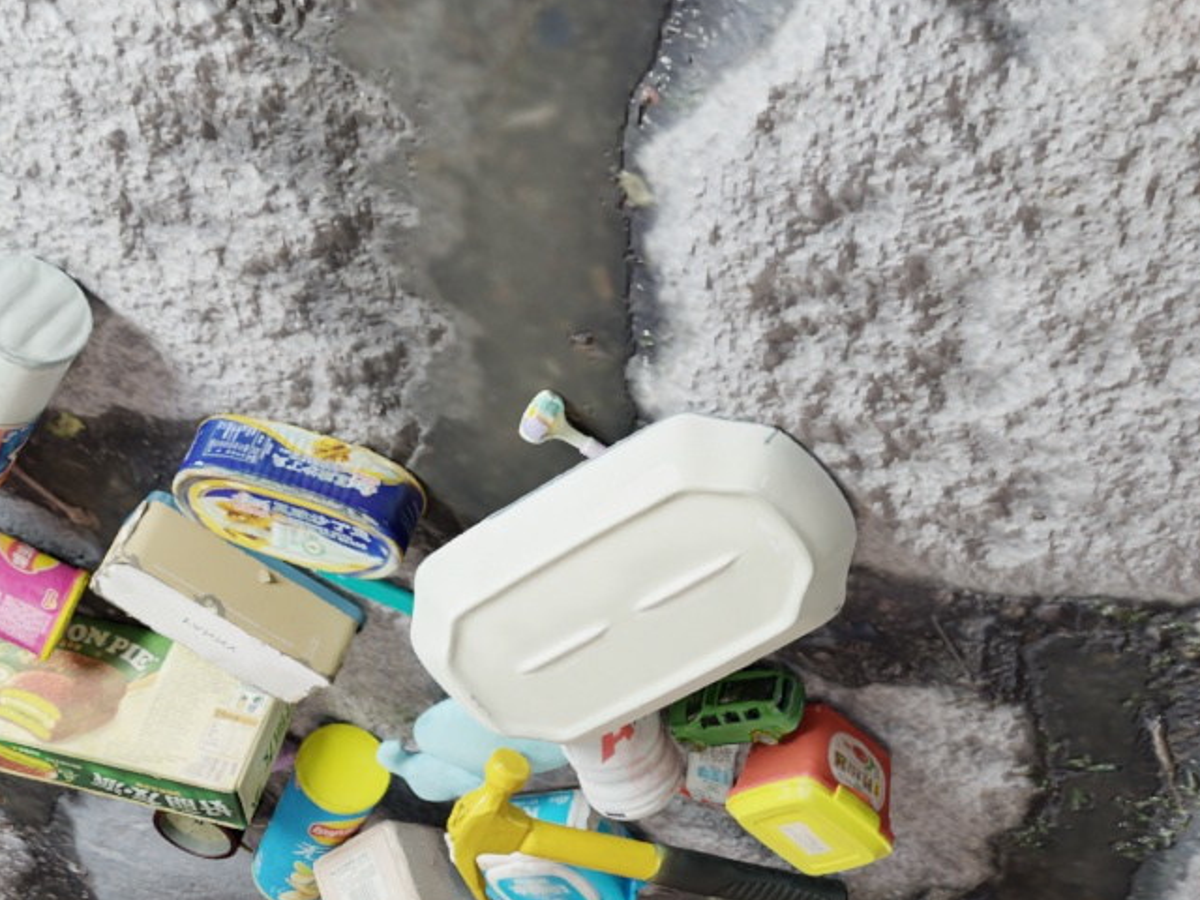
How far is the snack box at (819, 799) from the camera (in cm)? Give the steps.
Opposite edges: (814, 702), (814, 875)
True size ~ 11.0 cm
Apparent size = 875 - 702 = 173 px
Focal length ~ 1720 px
Distance from the camera = focal length * true size / apparent size = 1720 * 11.0 / 173 = 109.4 cm
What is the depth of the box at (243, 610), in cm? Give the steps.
Opposite edges: (115, 536), (341, 667)
True size ~ 17.3 cm
Apparent size = sqrt((341 - 115)**2 + (667 - 536)**2) = 261 px
Distance from the camera = focal length * true size / apparent size = 1720 * 17.3 / 261 = 114.0 cm
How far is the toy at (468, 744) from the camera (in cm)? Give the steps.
Opposite edges: (377, 753), (567, 764)
True size ~ 13.2 cm
Apparent size = sqrt((567 - 377)**2 + (764 - 753)**2) = 190 px
Distance from the camera = focal length * true size / apparent size = 1720 * 13.2 / 190 = 119.5 cm
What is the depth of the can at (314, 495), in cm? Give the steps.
Opposite edges: (186, 455), (414, 535)
True size ~ 14.6 cm
Apparent size = sqrt((414 - 186)**2 + (535 - 455)**2) = 242 px
Distance from the camera = focal length * true size / apparent size = 1720 * 14.6 / 242 = 103.8 cm
